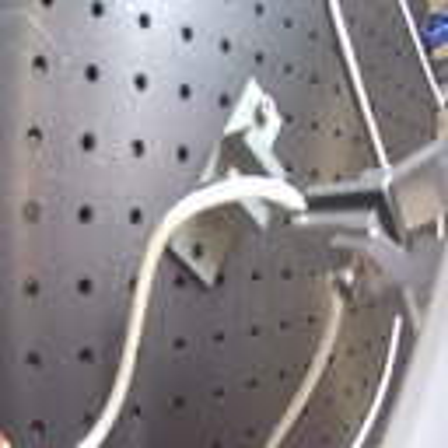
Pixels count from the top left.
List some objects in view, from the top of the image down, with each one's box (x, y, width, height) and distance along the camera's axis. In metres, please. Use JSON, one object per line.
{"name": "metal pegboard", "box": [0, 0, 434, 448], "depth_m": 0.162}
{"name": "blue plastic object", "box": [424, 4, 24, 45], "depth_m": 0.342}
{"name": "grey metal bracket", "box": [172, 80, 115, 207], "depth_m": 0.174}

